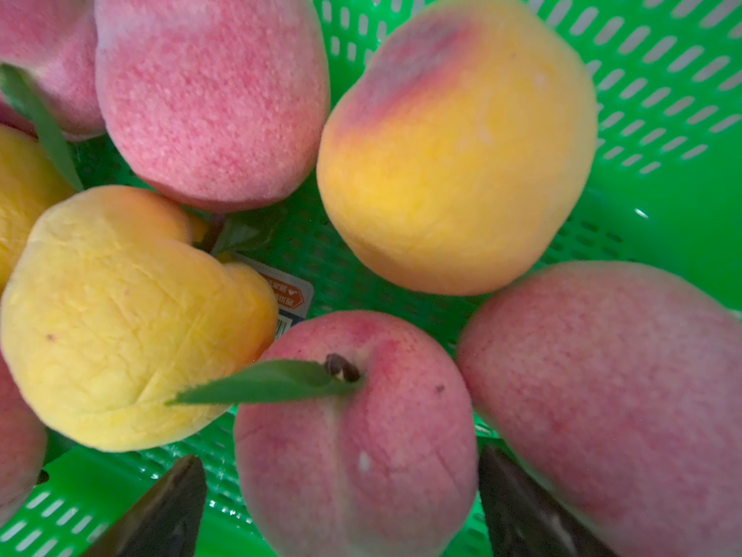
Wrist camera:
Prompt: I need to line up with the green basket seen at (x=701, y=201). How far sideways?
Response: 13.2 centimeters to the right

Prompt: How far forward, along the gripper's axis, is the green basket from the tips of the jaws?
Response: 6.0 centimeters

Prompt: How far above or below the gripper's pointing line is the green basket in the wrist camera image?
Response: 5.9 centimeters up

